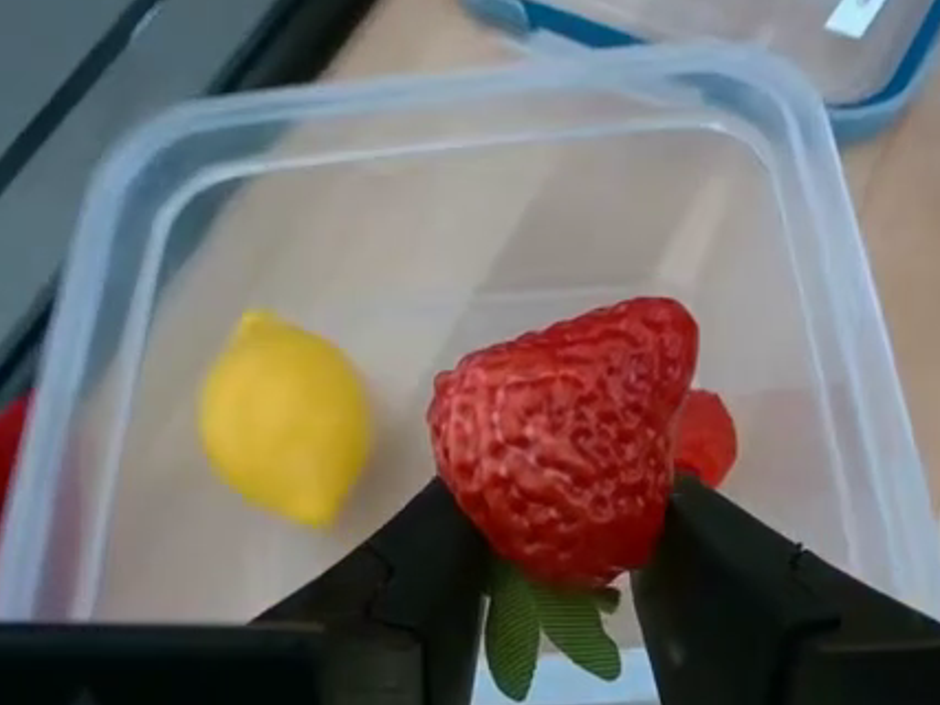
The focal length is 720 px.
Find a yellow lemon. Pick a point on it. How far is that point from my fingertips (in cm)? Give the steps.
Where the fingertips would meet: at (561, 492), depth: about 11.0 cm
Yellow lemon: at (289, 415), depth: about 16.8 cm
Ahead = object depth - fingertip depth = 16.8 - 11.0 = 5.8 cm
Right of the fingertips: about -5.9 cm
Down from the fingertips: about -0.8 cm
Distance = sqrt(ahead^2 + right^2 + down^2) = sqrt(5.8^2 + (-5.9)^2 + (-0.8)^2) = 8.3 cm
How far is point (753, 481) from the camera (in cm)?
18.8
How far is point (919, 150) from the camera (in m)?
0.22
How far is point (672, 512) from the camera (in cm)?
8.6
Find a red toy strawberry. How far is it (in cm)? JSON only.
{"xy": [569, 432], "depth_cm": 7.3}
